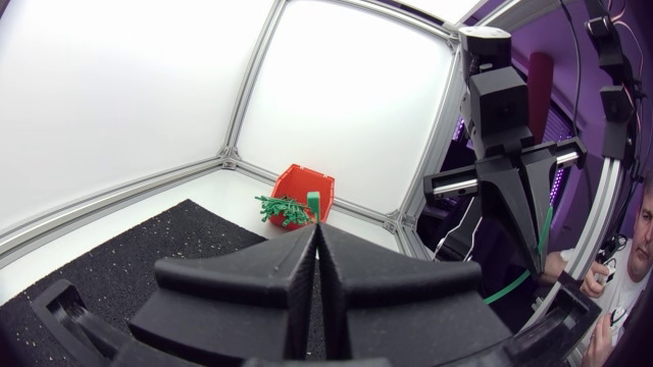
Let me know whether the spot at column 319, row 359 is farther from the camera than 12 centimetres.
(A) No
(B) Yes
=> B
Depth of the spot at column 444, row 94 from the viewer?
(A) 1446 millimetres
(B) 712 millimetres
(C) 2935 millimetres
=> B
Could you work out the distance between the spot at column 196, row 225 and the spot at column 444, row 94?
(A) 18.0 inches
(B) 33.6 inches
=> B
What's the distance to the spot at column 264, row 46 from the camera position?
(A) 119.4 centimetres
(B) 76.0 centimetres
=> B
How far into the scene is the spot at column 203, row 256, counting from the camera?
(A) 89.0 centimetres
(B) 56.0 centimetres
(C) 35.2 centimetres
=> C
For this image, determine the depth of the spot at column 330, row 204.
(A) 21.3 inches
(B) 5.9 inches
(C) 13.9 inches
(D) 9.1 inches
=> A
